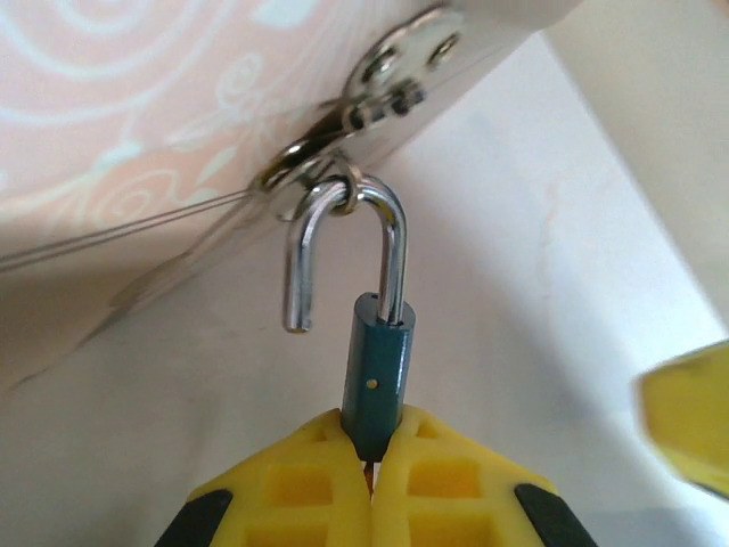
**Who's closer to the camera, the point at <494, 254> or the blue padlock seen at <376, 382>?**
the blue padlock seen at <376, 382>

